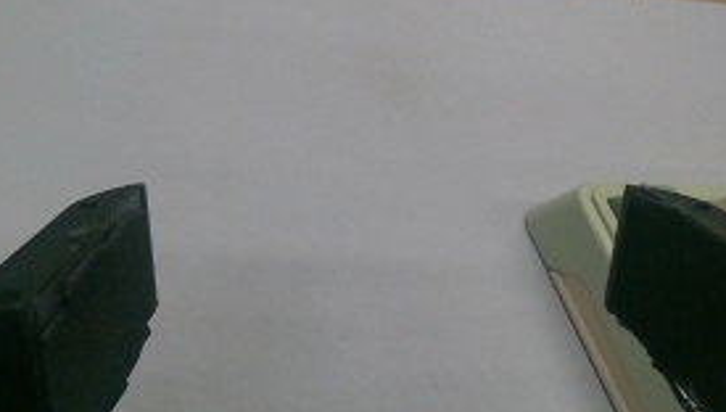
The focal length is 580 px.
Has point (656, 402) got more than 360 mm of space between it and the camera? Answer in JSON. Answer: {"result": false}
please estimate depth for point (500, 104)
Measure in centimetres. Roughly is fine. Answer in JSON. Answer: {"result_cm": 28}
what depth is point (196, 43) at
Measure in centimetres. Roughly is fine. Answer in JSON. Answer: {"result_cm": 27}
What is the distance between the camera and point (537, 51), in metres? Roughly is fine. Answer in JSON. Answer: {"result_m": 0.33}
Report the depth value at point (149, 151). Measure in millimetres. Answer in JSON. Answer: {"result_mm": 211}
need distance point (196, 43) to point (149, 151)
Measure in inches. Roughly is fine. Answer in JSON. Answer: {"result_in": 3}
